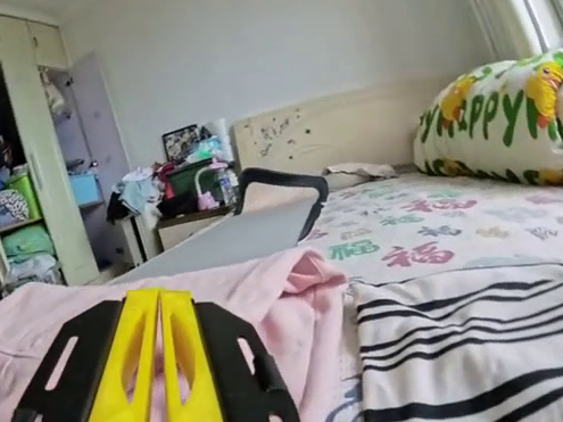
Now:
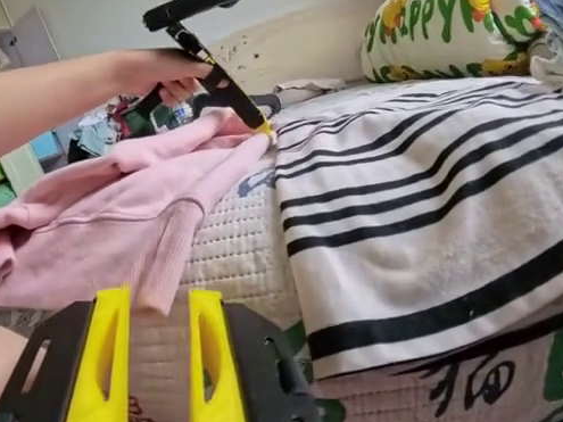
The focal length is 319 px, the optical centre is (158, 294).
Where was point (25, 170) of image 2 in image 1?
[63, 214]
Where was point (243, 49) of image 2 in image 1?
[296, 123]
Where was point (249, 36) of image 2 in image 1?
[303, 110]
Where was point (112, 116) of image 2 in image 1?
[157, 175]
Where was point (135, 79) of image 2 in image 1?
moved
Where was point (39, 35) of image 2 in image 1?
[95, 80]
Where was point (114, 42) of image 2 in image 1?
[167, 99]
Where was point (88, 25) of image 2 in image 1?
[143, 77]
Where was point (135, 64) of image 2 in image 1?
moved
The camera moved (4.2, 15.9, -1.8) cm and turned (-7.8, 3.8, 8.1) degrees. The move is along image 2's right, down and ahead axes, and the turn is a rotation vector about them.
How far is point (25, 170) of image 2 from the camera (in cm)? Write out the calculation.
In image 1: (63, 214)
Lens distortion: too large to triangulate
Depth ≈ 249.4 cm
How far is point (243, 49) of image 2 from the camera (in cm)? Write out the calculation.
In image 1: (296, 123)
Lens distortion: too large to triangulate
Depth ≈ 181.1 cm
